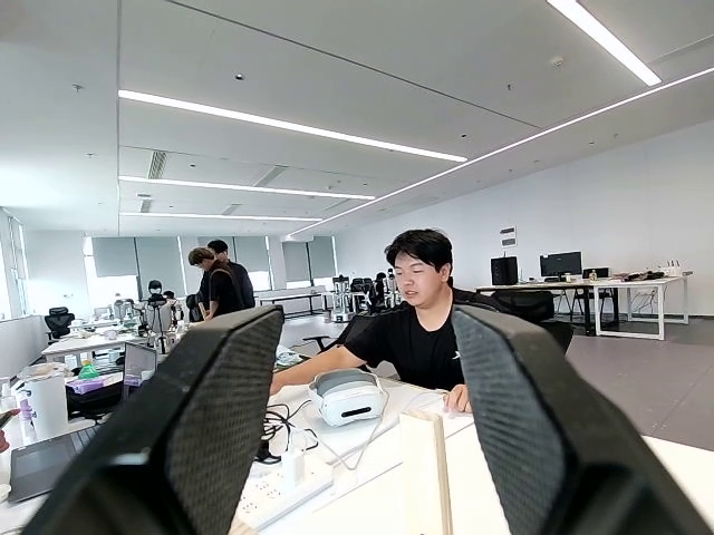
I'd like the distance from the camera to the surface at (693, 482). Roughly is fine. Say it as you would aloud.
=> Four hundred eighty-seven millimetres
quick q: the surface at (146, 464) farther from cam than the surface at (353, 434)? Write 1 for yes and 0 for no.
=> 0
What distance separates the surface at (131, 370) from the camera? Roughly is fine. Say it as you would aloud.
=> Nine hundred sixty-seven millimetres
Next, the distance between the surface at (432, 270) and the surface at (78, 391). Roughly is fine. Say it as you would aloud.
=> One thousand one hundred seventy millimetres
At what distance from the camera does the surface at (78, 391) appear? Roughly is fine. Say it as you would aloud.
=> One thousand seventy-two millimetres
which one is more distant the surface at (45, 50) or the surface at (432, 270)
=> The surface at (45, 50)
